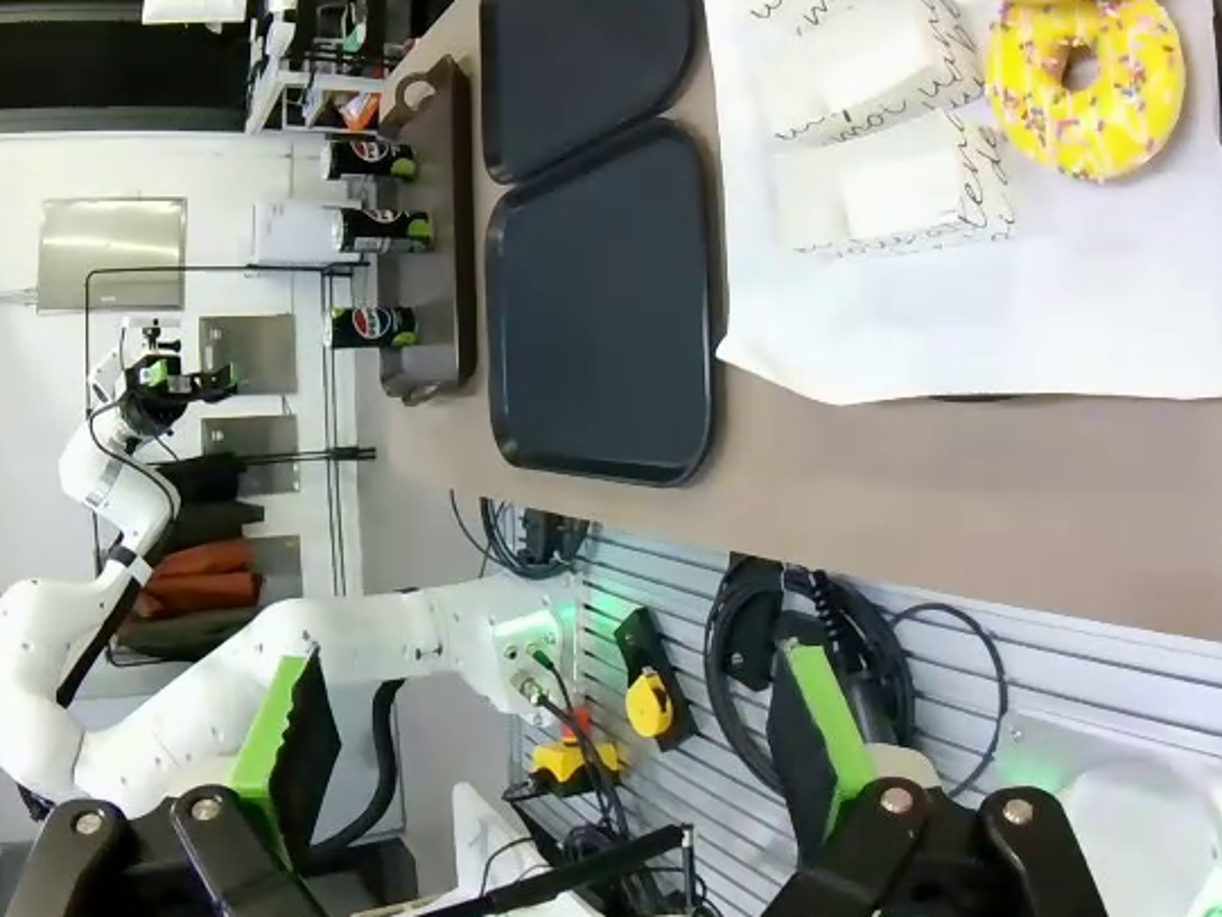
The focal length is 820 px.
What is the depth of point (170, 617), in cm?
446.6
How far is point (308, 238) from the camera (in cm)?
448.8
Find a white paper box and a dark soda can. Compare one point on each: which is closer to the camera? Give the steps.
White paper box: at (915, 186), depth ~ 33.2 cm
Dark soda can: at (362, 231), depth ~ 92.2 cm
Comparison: 33.2 < 92.2
Answer: white paper box
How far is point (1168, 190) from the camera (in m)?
0.252
